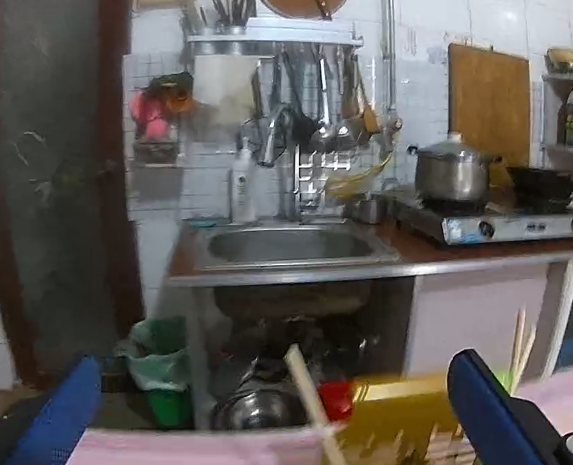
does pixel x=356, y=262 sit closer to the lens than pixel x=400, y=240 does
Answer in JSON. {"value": true}
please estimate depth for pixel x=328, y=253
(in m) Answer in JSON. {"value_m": 1.13}
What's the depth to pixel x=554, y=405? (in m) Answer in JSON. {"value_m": 0.43}
